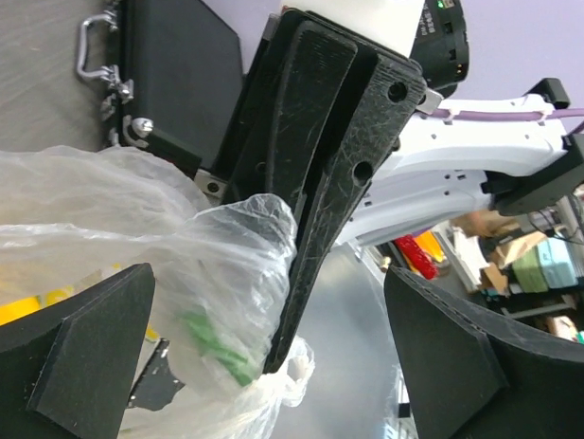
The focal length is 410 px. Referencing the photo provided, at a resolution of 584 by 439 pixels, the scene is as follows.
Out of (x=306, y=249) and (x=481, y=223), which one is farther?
(x=481, y=223)

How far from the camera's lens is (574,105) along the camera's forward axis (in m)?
0.659

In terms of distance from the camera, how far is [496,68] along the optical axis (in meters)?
0.644

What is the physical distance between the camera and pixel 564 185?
404 millimetres

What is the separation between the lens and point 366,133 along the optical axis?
15.6 centimetres

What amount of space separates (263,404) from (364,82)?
0.128m

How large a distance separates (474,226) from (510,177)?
1.111 metres

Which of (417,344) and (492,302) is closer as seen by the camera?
(417,344)

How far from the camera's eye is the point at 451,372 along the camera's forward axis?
93 millimetres

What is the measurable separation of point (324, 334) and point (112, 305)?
0.625 meters

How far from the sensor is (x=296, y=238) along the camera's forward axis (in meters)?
0.155

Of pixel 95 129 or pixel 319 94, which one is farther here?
pixel 95 129

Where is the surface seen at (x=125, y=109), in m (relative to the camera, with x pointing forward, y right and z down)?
(0.448, -0.186, -0.123)

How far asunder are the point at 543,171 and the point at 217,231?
0.371 metres

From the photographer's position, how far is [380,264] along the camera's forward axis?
38.16 inches

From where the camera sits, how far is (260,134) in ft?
0.558

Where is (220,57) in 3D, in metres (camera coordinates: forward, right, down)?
(0.614, -0.109, -0.245)

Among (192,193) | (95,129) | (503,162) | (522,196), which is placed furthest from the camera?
(95,129)

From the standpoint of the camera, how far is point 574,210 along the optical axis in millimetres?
832

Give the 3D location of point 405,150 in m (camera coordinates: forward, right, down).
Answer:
(0.322, 0.088, -0.054)

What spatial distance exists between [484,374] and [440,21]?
0.649 feet

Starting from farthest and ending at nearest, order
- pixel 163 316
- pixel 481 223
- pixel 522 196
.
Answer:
pixel 481 223
pixel 522 196
pixel 163 316

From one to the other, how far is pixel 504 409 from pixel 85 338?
0.087 meters
